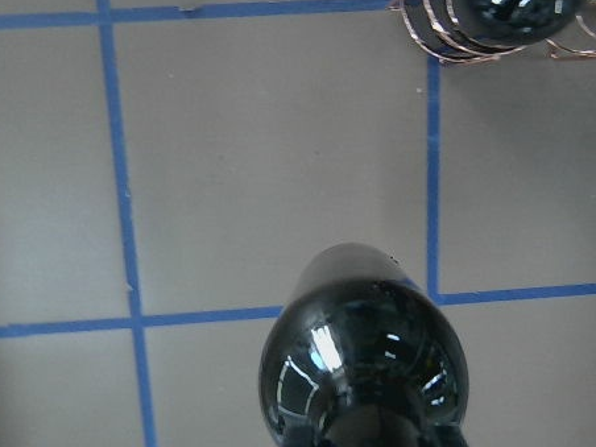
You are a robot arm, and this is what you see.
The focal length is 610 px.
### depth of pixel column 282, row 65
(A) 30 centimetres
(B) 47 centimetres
(B)

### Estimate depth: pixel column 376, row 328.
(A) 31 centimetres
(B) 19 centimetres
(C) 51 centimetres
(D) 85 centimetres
(B)

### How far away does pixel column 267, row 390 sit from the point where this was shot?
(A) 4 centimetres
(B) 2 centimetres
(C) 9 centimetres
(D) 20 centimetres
(D)

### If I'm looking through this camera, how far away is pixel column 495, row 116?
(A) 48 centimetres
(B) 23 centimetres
(A)

